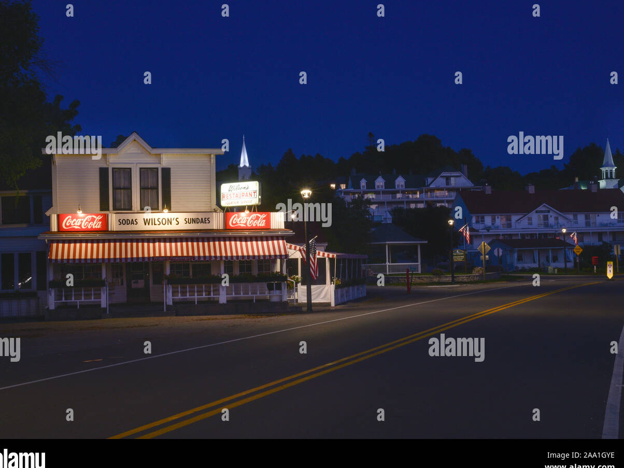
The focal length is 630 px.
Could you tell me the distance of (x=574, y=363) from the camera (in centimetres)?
1264

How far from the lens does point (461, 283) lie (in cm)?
5393

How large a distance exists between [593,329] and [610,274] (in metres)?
39.2

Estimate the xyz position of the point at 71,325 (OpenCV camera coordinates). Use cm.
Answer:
(-948, 360, 2478)

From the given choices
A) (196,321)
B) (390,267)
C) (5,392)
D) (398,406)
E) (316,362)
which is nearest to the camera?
(398,406)

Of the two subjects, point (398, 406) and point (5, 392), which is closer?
point (398, 406)

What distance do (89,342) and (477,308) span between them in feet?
52.3

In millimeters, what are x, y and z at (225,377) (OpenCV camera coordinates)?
(-1591, 2637, 11616)

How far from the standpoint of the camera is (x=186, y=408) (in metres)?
8.98

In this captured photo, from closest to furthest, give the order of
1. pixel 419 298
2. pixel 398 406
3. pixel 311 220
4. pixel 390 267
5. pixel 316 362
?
1. pixel 398 406
2. pixel 316 362
3. pixel 419 298
4. pixel 311 220
5. pixel 390 267

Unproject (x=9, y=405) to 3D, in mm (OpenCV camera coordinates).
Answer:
(-4712, 2668, 9754)

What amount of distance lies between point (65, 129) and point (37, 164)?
1522 inches

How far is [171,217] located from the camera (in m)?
29.8

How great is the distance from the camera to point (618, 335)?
56.2ft

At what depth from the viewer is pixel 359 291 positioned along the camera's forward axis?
1559 inches

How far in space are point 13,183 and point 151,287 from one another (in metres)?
8.85

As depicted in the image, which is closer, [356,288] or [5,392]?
[5,392]

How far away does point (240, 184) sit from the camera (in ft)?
102

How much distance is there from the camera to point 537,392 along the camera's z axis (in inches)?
386

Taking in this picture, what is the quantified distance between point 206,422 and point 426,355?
6.69 m

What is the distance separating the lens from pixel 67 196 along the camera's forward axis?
1179 inches

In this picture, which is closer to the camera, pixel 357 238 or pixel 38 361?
pixel 38 361

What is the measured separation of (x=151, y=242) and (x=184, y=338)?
35.7ft
